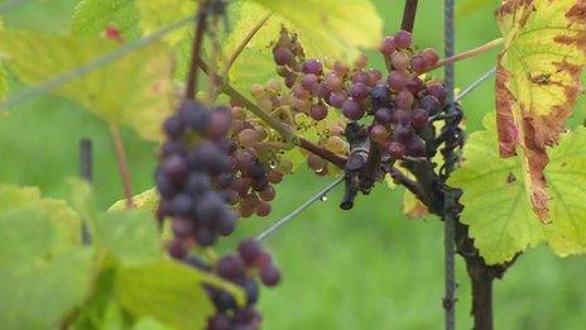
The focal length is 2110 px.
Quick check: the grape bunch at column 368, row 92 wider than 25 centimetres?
Nope.
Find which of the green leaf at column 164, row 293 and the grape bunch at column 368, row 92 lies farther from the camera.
The grape bunch.
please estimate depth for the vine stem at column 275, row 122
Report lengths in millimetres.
Approximately 1547 millimetres.
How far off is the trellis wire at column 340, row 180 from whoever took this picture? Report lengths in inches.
Approximately 66.2 inches.
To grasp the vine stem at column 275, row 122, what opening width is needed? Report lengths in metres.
Approximately 0.007 metres.
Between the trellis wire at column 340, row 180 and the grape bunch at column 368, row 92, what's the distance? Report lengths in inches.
Approximately 6.5 inches.
